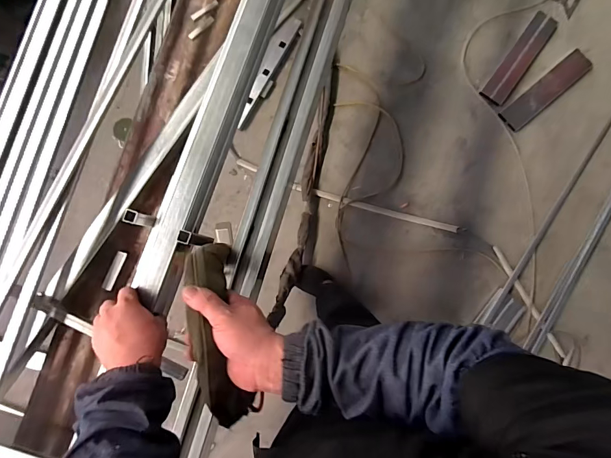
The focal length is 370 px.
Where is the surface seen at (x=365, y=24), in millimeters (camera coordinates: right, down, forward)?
(249, -844, 1509)

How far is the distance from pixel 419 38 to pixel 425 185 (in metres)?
0.616

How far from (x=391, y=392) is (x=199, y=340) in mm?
222

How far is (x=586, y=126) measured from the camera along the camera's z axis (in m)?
1.431

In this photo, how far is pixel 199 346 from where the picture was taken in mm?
429

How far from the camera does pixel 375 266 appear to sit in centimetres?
140.5

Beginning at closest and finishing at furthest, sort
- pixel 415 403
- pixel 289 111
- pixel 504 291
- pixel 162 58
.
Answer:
pixel 415 403, pixel 289 111, pixel 162 58, pixel 504 291

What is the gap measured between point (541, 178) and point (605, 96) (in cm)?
44.1

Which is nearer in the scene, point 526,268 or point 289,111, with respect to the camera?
point 289,111

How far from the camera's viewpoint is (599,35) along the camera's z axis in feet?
4.814

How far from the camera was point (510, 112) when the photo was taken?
4.752ft

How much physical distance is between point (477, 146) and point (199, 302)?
4.476ft

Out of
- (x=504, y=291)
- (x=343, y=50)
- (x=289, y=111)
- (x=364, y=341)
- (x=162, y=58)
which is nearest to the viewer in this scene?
(x=364, y=341)

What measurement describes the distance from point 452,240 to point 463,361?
113.3 cm

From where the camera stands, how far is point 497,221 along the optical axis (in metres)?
1.399

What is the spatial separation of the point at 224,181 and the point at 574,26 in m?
1.583

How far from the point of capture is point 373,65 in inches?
59.44

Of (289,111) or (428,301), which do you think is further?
(428,301)

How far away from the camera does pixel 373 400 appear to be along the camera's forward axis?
377 millimetres

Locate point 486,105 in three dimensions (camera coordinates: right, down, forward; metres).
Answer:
(0.729, -0.499, 1.459)

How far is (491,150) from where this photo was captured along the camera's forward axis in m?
1.435

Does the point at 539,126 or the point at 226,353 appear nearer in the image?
the point at 226,353

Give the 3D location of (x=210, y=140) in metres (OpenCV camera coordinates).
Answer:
(-0.154, -0.145, 0.609)
